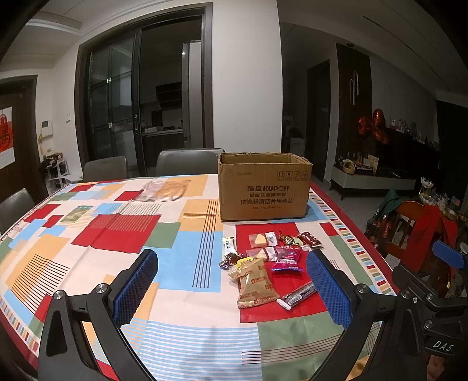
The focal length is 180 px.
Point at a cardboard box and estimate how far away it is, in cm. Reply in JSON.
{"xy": [259, 185], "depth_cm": 42.9}
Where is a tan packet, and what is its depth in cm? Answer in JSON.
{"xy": [257, 291], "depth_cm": 25.1}
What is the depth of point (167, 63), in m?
2.770
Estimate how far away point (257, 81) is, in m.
1.271
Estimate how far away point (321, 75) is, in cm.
230.7
